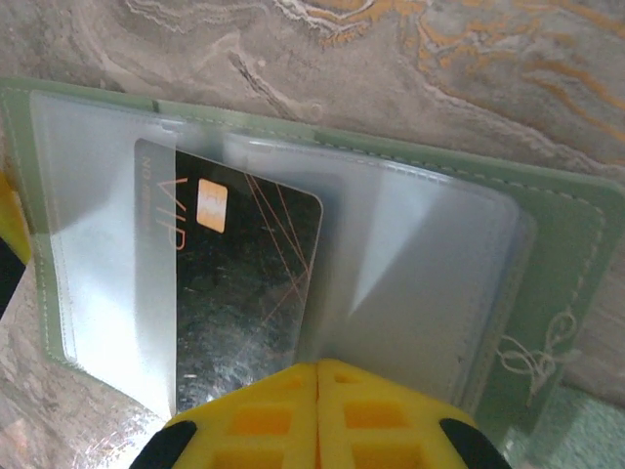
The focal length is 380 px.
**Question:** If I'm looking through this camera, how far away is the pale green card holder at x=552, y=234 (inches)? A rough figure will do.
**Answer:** About 3 inches.

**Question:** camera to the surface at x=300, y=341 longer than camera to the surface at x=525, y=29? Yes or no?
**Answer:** Yes.

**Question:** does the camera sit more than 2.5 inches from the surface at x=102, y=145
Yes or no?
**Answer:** Yes.

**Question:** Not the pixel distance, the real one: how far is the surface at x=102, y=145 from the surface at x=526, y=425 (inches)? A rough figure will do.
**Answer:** About 5 inches.

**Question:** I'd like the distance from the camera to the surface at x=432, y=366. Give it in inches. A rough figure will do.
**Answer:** About 3 inches.

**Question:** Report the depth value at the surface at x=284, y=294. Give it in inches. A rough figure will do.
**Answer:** About 4 inches.

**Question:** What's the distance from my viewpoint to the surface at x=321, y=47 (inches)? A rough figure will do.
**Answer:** About 3 inches.

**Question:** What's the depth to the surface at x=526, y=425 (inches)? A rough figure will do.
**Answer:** About 3 inches.

